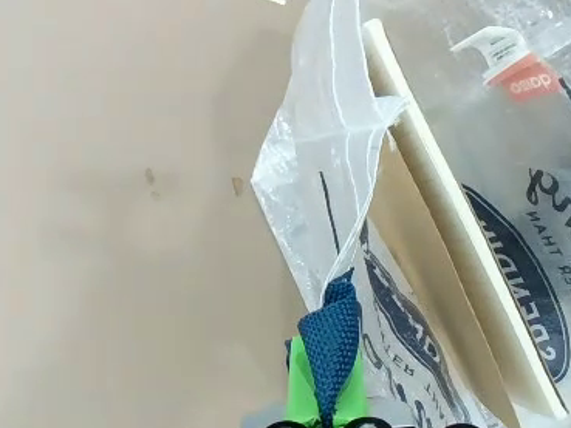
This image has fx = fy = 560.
point column 212, row 110 camera distance ... 37.5 cm
point column 19, row 142 z distance from camera ... 36.8 cm
measured depth of point column 279, row 315 ... 37.2 cm
